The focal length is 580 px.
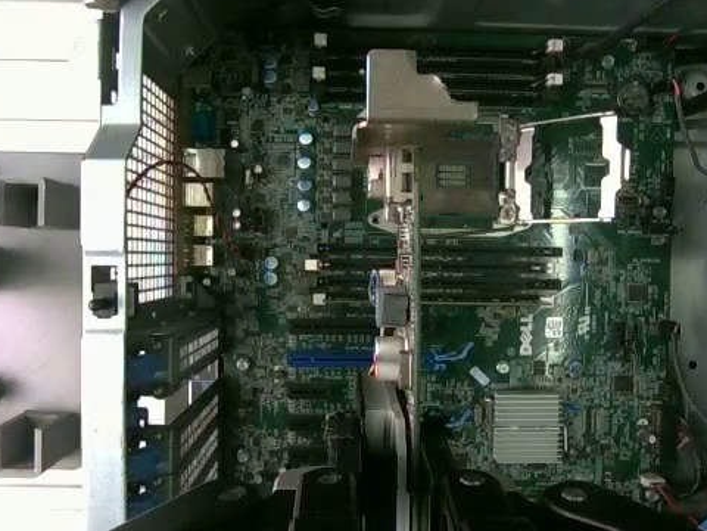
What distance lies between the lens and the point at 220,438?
0.362 metres

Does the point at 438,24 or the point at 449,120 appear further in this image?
the point at 438,24

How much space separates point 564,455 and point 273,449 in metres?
0.187

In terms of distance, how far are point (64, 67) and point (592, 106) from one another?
347mm

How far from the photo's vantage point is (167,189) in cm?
31.5

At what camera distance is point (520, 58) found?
364mm

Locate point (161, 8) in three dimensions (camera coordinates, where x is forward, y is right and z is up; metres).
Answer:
(0.240, -0.080, 0.107)

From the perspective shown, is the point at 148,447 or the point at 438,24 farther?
the point at 438,24

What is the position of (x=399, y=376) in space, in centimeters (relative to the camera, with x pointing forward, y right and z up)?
(15.3, 1.2, -2.9)

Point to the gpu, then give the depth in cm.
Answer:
(389, 350), 15.5 cm

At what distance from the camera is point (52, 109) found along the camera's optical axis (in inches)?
15.13

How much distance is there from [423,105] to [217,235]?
0.834 ft

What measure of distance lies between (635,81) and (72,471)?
0.444m

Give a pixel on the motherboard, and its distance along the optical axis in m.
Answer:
[592,306], 0.369 m

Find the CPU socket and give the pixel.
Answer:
(452, 177)

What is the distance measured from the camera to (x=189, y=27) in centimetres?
28.2

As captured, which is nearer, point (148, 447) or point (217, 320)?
point (148, 447)

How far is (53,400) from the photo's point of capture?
38.2 centimetres

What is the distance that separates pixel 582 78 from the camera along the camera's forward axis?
0.366 m

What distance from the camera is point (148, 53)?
275 mm
